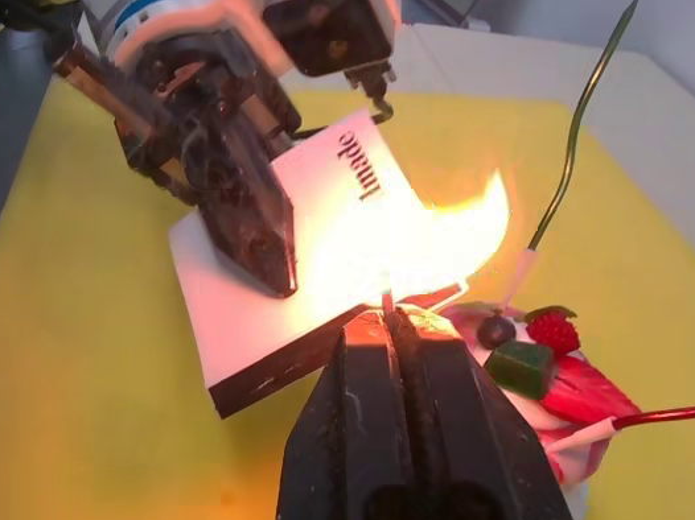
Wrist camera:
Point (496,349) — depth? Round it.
20 cm

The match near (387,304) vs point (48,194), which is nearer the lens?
The match near (387,304)

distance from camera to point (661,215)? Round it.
45 cm

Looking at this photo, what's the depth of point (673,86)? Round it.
72 cm

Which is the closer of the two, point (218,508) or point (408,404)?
Point (408,404)

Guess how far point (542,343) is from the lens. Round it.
20 cm

